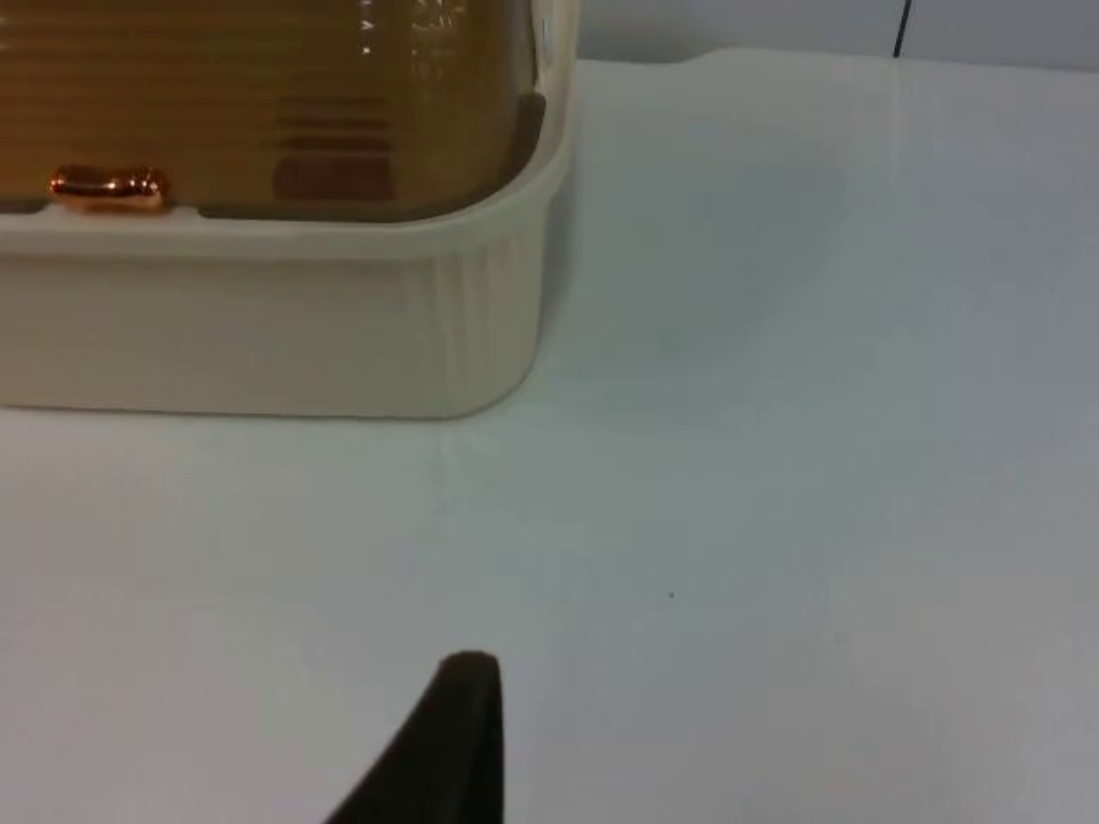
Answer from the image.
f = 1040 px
> Any idea how wide the handle at 109,187 is (cm)?
1.5
> From this vantage point, how far off is the handle at 109,187 (cm)?
39.5
> Next: overall length of the handle at 109,187. [cm]
4.4
